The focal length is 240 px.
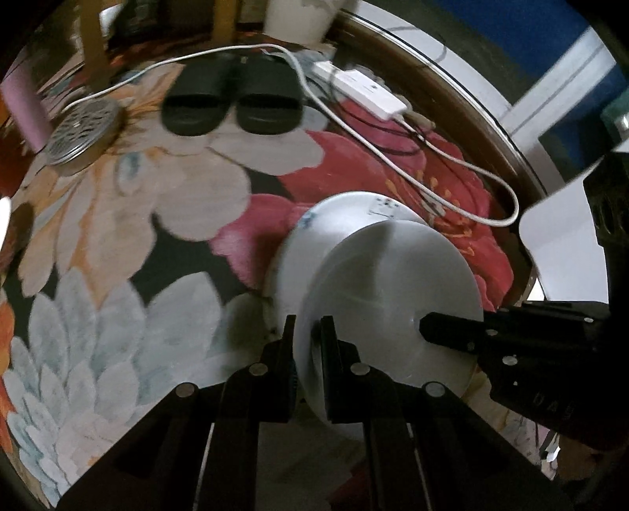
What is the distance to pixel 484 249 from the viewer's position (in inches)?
12.91

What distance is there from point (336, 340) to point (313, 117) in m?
0.33

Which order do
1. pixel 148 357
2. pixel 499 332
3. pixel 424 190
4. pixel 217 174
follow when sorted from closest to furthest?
pixel 499 332
pixel 148 357
pixel 217 174
pixel 424 190

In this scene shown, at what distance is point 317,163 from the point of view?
11.16 inches

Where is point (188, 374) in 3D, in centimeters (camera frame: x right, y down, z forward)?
(-10.9, 9.8, 17.3)

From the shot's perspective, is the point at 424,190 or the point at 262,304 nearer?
the point at 262,304

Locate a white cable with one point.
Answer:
[432,149]

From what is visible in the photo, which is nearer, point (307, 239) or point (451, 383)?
point (451, 383)

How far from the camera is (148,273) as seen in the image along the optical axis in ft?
0.62

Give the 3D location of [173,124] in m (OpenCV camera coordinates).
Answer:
(-0.172, -0.171, 0.227)

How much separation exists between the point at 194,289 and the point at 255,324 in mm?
64

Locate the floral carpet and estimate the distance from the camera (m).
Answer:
(117, 235), 0.189 m

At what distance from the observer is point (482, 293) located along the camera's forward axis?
0.29 meters

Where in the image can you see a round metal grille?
(80, 133)

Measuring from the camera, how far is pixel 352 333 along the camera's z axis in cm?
13.7

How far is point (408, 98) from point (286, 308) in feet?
1.81

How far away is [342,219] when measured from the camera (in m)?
0.21

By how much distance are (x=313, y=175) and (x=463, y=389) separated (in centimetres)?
26.0

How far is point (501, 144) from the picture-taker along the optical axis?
13.71 inches

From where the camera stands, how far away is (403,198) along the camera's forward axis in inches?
12.02
